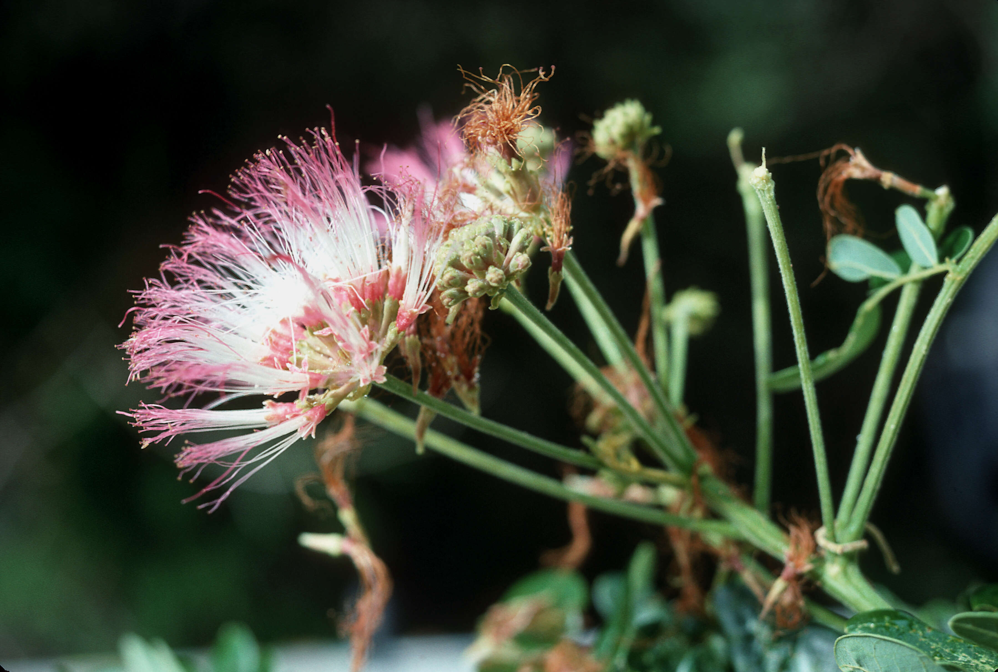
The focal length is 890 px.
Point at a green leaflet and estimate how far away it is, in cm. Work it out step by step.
Pixel: (834, 355)
Endpoints: (773, 391), (879, 319)
Apparent span = sqrt((879 - 773)**2 + (391 - 319)**2) = 128 px
Physical span ~ 2.1 cm
Distance = focal length * physical span / apparent span = 890 * 2.1 / 128 = 14.6 cm
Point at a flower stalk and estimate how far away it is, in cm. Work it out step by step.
Pixel: (757, 317)
Endpoints: (740, 129), (767, 509)
Apparent span = sqrt((767 - 740)**2 + (509 - 129)**2) = 381 px
Physical span ~ 6.9 cm
Distance = focal length * physical span / apparent span = 890 * 6.9 / 381 = 16.1 cm
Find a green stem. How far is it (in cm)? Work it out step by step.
Pixel: (525, 474)
Endpoints: (342, 408), (735, 536)
Apparent span = sqrt((735 - 342)**2 + (536 - 408)**2) = 413 px
Physical span ~ 7.0 cm
Distance = focal length * physical span / apparent span = 890 * 7.0 / 413 = 15.1 cm
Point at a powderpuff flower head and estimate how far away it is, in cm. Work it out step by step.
Pixel: (279, 303)
Endpoints: (166, 441), (411, 180)
Apparent span = sqrt((411 - 166)**2 + (441 - 180)**2) = 358 px
Physical span ~ 5.4 cm
Distance = focal length * physical span / apparent span = 890 * 5.4 / 358 = 13.4 cm
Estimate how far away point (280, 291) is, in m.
0.136
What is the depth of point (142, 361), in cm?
13.0
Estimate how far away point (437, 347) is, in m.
0.136
